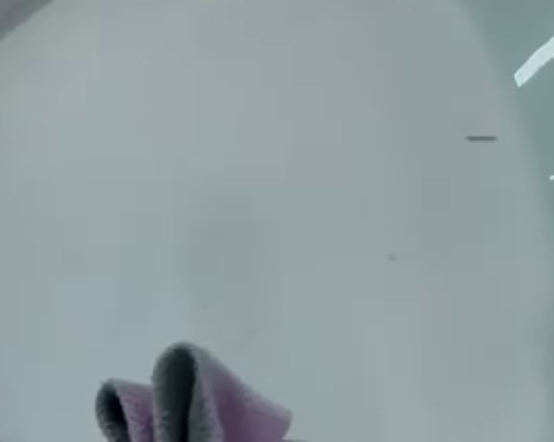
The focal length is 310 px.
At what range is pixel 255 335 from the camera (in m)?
0.767

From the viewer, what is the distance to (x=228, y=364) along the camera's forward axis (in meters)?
0.751

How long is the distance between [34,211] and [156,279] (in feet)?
1.922

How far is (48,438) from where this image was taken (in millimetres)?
715

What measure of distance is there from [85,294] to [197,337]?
1.337 feet

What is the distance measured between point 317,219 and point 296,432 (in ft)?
1.759

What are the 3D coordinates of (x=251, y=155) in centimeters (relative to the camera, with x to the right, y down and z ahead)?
(-6.5, -17.5, 89.4)

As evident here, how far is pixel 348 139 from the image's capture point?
87.9 cm

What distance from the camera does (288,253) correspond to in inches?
32.14

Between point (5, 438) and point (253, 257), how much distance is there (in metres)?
1.260

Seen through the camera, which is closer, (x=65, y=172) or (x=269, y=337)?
(x=269, y=337)

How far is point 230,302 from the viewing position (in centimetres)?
79.6

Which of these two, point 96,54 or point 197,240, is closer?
point 197,240

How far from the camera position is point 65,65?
42.60 inches

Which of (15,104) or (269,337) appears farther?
(15,104)

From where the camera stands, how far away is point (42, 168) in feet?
3.216

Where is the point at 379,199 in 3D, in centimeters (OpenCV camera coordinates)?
(24.9, -5.8, 83.1)
